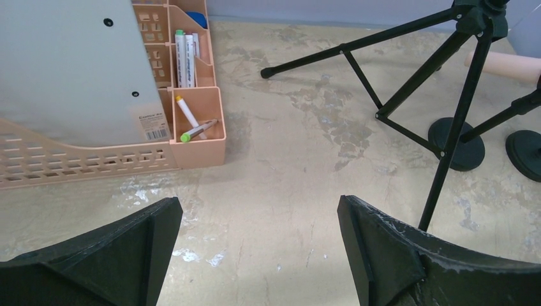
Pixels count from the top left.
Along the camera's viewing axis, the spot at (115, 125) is 13.7 in out.
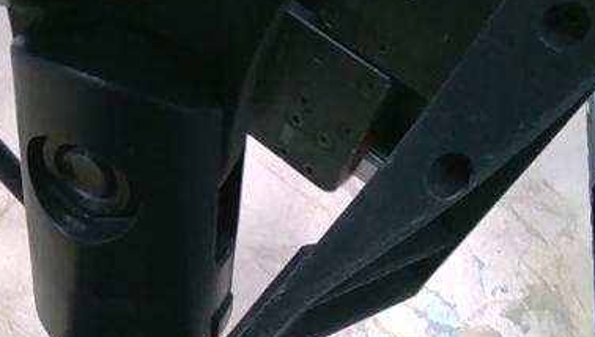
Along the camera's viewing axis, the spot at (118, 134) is 2.8 in out.
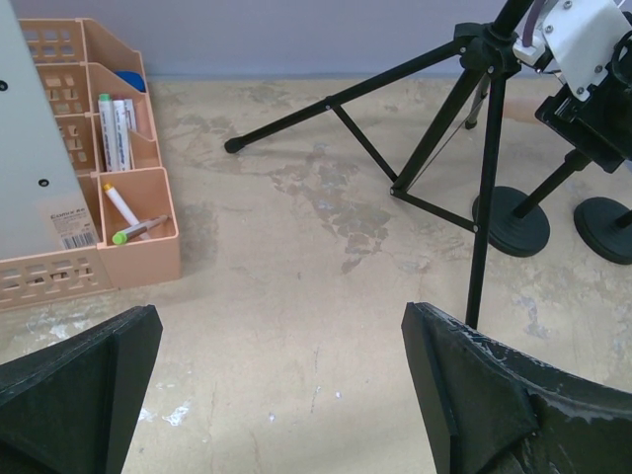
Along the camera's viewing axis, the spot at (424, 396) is 5.2 in out.
